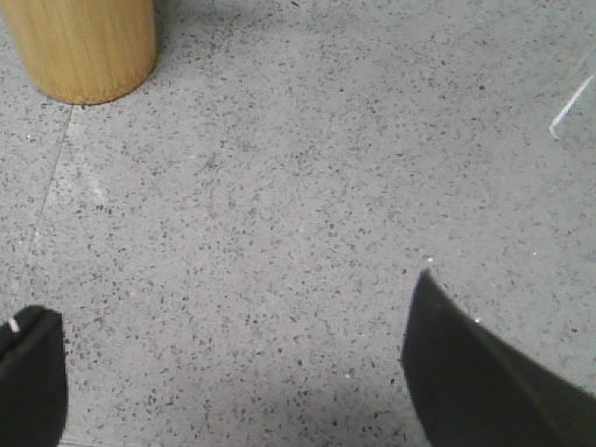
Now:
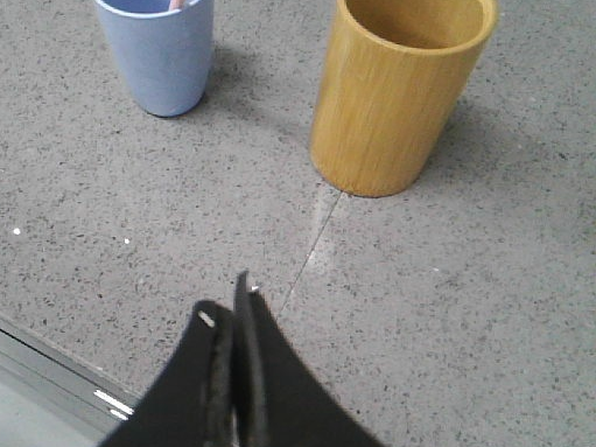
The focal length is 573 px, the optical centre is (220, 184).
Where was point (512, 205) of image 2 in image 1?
[255, 67]
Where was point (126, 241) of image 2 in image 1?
out of view
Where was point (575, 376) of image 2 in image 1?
[348, 216]
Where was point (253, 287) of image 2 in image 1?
out of view
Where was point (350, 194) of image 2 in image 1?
[83, 105]
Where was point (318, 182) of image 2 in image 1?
[44, 102]
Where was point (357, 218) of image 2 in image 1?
[96, 129]
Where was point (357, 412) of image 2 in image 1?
[136, 338]
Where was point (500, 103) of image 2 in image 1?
out of view
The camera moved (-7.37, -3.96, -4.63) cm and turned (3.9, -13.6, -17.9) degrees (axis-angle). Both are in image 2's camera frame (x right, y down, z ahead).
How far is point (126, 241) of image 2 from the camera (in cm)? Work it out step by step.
Match in image 1: out of view, so can't triangulate
Depth by eye ~ 37.4 cm
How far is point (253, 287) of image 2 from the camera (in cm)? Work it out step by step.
Match in image 1: out of view, so can't triangulate
Depth by eye ~ 34.6 cm
